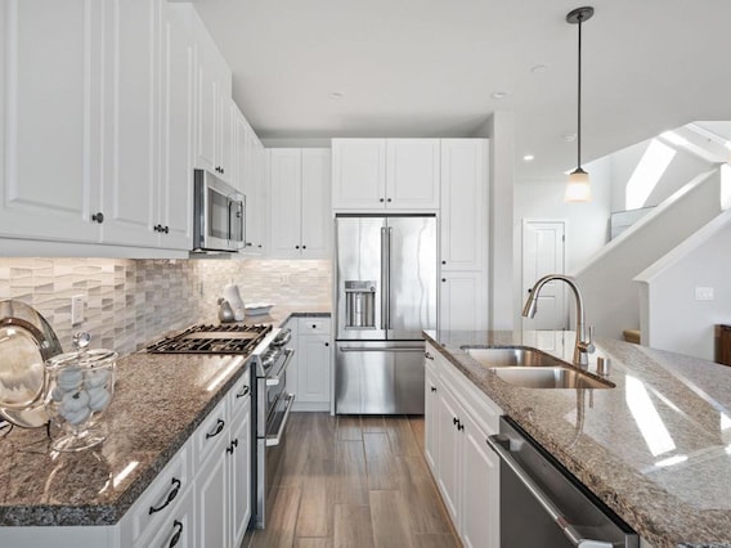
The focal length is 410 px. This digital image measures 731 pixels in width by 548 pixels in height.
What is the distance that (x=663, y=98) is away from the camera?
3383 mm

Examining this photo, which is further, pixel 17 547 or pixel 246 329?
pixel 246 329

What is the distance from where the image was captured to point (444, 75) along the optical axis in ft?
9.76

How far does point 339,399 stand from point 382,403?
40cm

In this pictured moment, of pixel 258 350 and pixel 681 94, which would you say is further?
pixel 681 94

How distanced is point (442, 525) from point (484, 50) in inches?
111

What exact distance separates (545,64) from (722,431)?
8.44ft

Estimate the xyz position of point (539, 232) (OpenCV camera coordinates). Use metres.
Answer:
(3.18, -0.76, 7.50)

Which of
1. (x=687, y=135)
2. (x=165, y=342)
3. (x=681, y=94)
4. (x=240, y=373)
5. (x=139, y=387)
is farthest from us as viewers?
(x=687, y=135)

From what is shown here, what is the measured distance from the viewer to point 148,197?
1563 millimetres

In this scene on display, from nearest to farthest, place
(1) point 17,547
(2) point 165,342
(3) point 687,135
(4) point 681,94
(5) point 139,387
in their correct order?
1. (1) point 17,547
2. (5) point 139,387
3. (2) point 165,342
4. (4) point 681,94
5. (3) point 687,135

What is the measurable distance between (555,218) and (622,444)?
725cm

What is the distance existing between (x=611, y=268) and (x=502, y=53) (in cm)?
443

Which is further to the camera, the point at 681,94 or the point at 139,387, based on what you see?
the point at 681,94

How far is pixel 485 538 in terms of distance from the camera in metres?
1.52

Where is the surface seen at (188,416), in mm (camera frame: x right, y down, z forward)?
(-532, 429, 1249)

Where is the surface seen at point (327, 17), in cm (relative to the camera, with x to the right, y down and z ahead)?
(-21, -143, 230)

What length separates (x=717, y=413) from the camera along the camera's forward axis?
117cm

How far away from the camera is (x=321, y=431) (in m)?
3.39

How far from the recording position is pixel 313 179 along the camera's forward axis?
4.05m

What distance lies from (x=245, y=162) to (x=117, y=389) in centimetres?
212

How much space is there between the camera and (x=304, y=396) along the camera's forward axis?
12.5ft

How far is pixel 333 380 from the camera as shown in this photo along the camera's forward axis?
374cm
